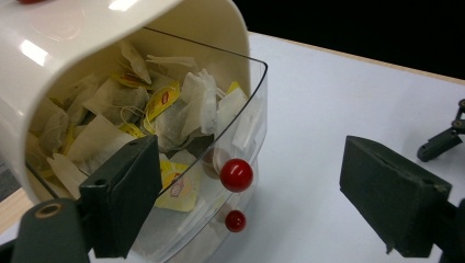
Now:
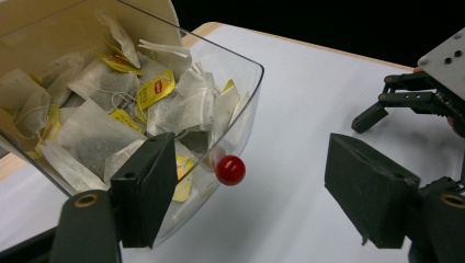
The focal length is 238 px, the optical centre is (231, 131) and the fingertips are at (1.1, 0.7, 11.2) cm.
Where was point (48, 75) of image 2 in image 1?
[69, 97]
